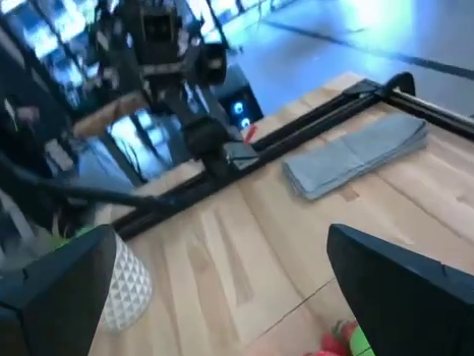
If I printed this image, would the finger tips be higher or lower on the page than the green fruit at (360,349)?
Higher.
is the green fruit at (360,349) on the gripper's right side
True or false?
True.
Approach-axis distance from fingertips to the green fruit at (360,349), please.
0.150m.
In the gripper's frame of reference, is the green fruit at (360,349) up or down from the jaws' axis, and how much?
0.213m down.
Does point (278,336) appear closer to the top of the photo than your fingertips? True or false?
False.
